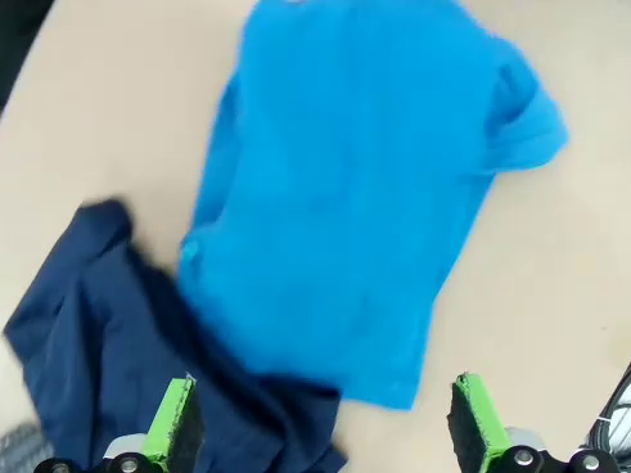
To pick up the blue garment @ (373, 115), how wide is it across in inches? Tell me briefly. 8 inches wide.
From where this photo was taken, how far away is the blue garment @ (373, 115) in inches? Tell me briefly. Somewhere near 11 inches.
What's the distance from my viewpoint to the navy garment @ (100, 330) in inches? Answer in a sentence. It's roughly 12 inches from the lens.
